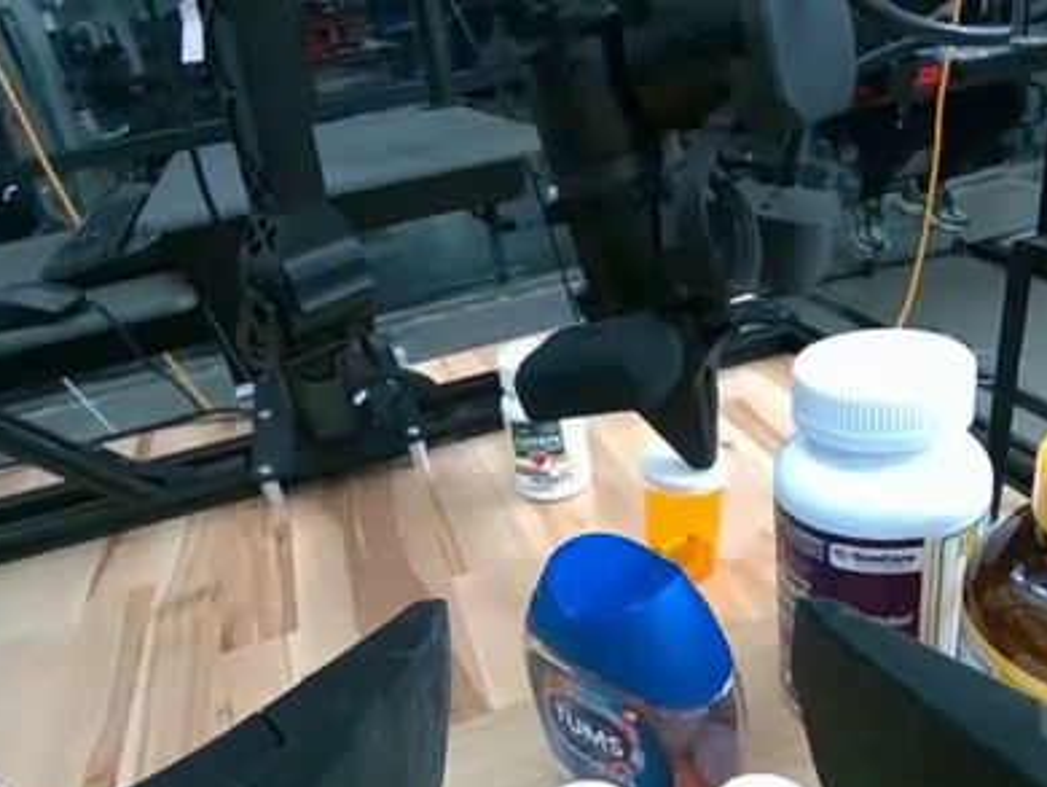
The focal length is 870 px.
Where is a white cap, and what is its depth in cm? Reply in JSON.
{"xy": [887, 380], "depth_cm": 23.9}
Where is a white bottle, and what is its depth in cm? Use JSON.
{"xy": [879, 466], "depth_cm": 24.3}
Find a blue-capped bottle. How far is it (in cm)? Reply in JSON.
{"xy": [629, 659], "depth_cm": 23.1}
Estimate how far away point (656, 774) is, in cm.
24.2
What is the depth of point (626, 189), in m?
0.347
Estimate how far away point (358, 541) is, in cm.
54.1
